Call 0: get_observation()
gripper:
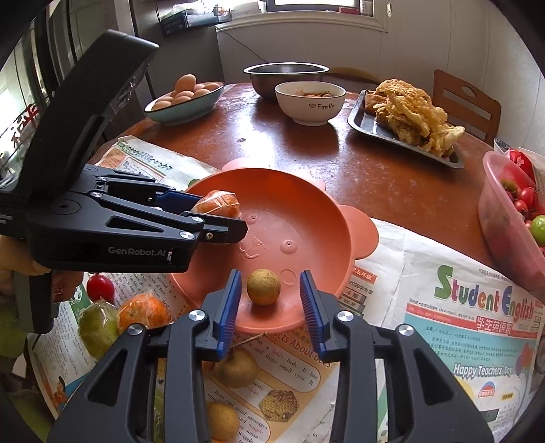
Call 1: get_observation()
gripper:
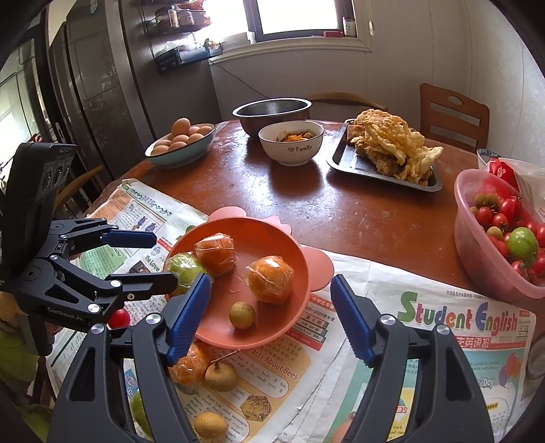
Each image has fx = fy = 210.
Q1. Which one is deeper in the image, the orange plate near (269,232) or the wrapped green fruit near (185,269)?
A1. orange plate

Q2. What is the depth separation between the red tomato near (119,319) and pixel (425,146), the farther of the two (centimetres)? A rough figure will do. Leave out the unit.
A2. 22

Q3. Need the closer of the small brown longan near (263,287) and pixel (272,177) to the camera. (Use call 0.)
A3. small brown longan near (263,287)

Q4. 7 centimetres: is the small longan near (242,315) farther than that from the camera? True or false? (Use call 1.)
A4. true

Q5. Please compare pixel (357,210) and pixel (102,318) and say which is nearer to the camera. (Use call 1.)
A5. pixel (102,318)

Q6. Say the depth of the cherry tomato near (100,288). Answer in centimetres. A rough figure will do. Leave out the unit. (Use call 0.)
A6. 13

